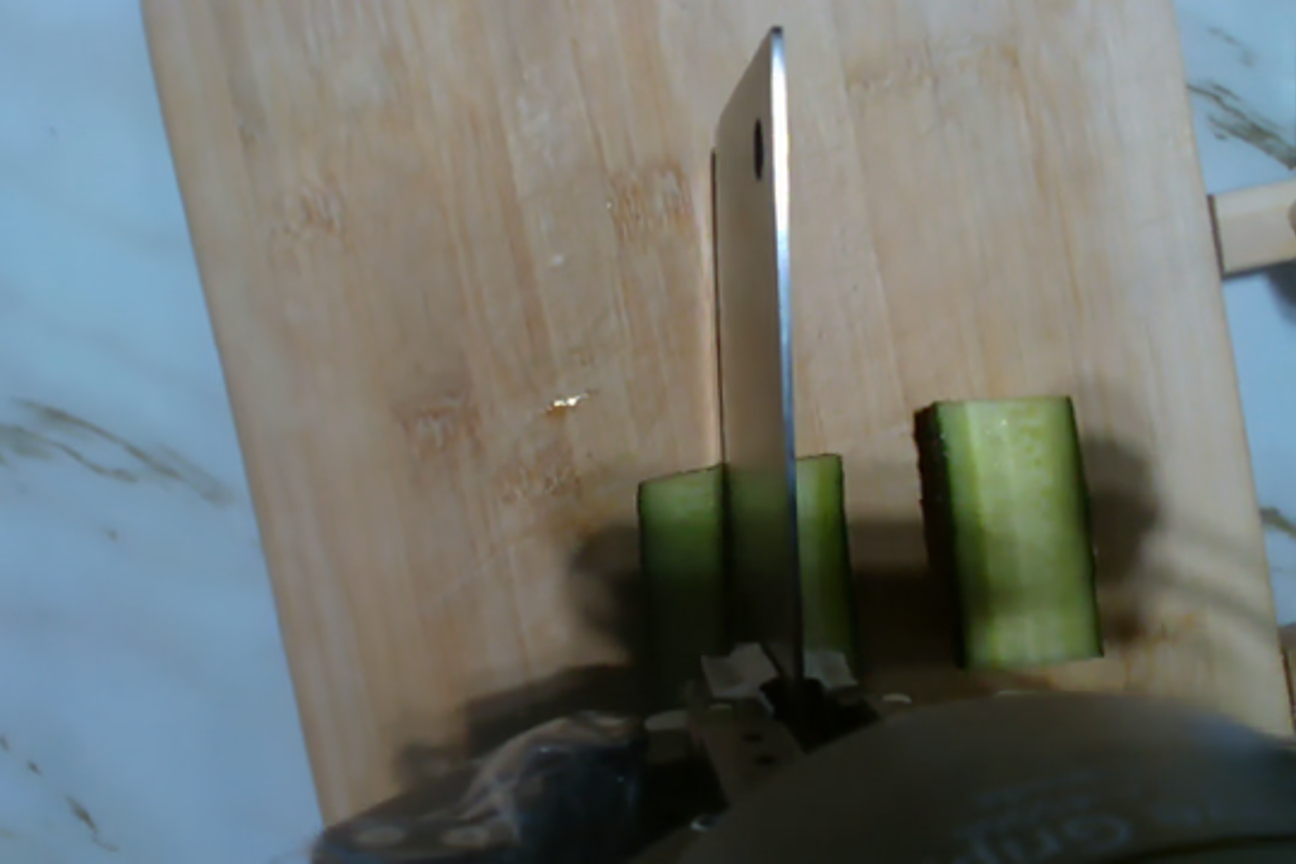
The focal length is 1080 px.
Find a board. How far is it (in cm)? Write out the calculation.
Position in the image: (447, 361)
Opposite edges: (234, 412), (1223, 316)
Span in pixels = sqrt((1223 - 234)^2 + (412 - 316)^2) = 994 px
Real span ≈ 23.4 cm
Distance from the camera = focal length * real span / span in pixels = 1080 * 23.4 / 994 = 25.4 cm
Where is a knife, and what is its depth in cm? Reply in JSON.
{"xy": [757, 361], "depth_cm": 18.1}
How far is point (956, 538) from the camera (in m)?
0.241
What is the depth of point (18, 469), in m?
0.278
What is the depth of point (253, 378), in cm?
25.8
